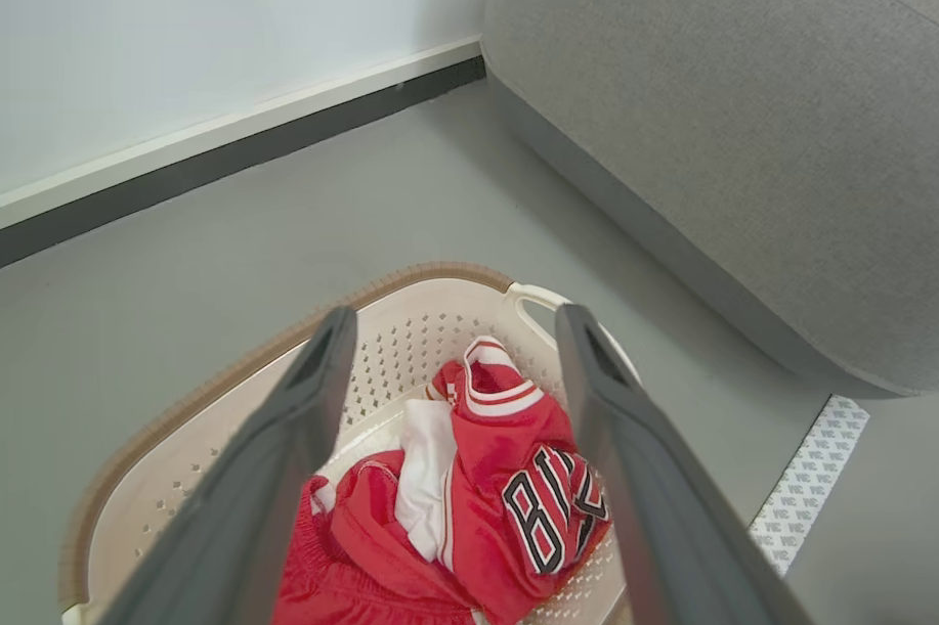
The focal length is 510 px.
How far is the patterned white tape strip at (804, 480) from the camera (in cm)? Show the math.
Real size ≈ 4.5 cm
Edge pixels: (784, 470), (830, 494)
Size in the image = √((830 − 784)² + (494 − 470)²) = 52 px
Depth = focal length × real size ÷ size in the image = 510 × 4.5 ÷ 52 = 44.1 cm
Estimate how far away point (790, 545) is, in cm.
40.1
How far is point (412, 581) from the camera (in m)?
0.306
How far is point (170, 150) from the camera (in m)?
0.497
